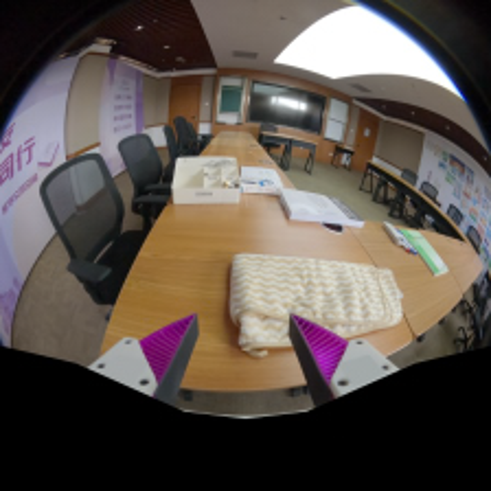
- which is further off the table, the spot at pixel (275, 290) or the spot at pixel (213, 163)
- The spot at pixel (213, 163).
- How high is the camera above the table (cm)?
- 27.0cm.
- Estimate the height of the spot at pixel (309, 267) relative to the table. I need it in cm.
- 2.8cm.
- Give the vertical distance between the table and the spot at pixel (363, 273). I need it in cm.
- 2.8cm.
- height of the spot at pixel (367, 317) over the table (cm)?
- 2.7cm.
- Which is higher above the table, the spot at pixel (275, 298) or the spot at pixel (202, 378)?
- The spot at pixel (275, 298).
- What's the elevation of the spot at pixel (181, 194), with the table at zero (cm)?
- 3.0cm.
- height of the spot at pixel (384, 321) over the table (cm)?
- 1.9cm.
